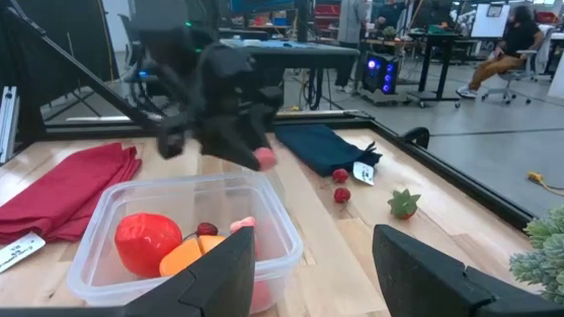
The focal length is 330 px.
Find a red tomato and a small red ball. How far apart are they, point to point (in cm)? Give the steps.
Red tomato: pixel (148, 233), depth ~ 29.6 cm
Small red ball: pixel (341, 193), depth ~ 46.1 cm
Offset across the image ~ 20.6 cm
Depth offset = 46.1 - 29.6 = 16.5 cm
Straight-line distance = sqrt(offset across the image**2 + depth offset**2) = sqrt(20.6**2 + 16.5**2) = 26.4 cm
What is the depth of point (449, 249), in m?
0.37
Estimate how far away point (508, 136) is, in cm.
337.0
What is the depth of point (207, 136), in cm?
39.0
